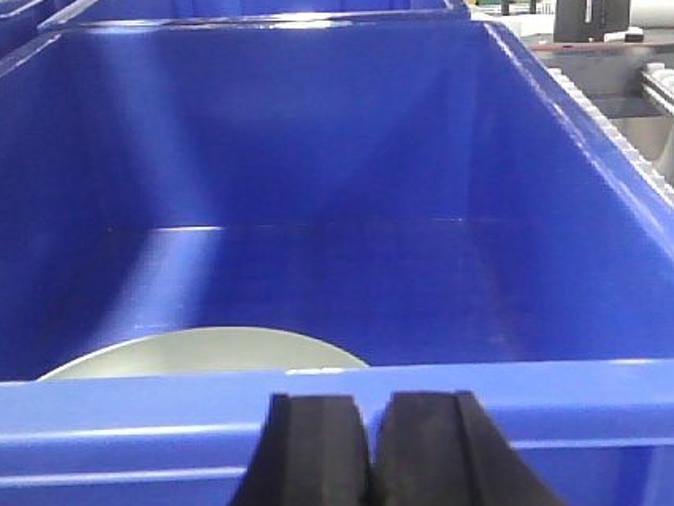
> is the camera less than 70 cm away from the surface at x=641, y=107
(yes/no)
no
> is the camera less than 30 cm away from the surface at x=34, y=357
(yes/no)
no
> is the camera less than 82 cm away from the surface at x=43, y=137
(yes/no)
yes
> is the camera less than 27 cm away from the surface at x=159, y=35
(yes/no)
no
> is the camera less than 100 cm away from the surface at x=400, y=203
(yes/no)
yes
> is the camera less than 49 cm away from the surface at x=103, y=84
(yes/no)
no
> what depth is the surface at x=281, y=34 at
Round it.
approx. 60 cm
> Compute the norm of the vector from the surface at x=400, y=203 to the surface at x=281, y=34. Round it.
approx. 17 cm
